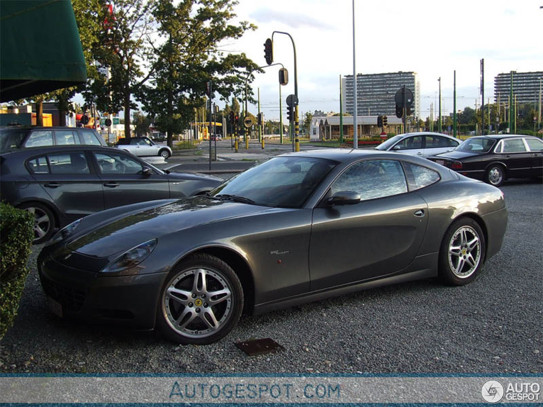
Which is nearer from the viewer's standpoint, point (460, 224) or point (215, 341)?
point (215, 341)

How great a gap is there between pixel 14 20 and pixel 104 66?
35.1 m

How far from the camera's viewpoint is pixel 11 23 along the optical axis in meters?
4.18

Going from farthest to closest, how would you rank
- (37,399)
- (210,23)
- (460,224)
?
(210,23) → (460,224) → (37,399)

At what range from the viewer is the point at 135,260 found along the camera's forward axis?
361 cm

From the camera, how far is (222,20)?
133 ft

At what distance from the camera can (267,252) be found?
3998 millimetres

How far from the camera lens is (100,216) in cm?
480

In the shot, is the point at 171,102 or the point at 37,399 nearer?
the point at 37,399

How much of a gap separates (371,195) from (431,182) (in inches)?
31.7

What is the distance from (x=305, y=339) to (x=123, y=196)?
4.83 meters

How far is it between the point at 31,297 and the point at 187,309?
189cm

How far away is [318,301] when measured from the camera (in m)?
4.73

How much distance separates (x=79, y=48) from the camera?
181 inches

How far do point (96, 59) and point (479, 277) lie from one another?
36188 millimetres

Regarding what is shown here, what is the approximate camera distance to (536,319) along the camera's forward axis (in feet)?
14.0

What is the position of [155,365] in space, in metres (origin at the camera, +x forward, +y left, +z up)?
(3.46, 0.74, -1.03)

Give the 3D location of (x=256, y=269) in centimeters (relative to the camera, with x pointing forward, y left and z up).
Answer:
(394, 11, -48)

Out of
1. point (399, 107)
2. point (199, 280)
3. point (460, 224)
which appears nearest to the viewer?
point (199, 280)

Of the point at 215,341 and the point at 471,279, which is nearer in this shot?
the point at 215,341

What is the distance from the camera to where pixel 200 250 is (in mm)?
3773

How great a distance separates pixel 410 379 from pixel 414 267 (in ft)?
5.63

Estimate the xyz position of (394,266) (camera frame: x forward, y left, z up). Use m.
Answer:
(4.69, -1.06, -0.54)
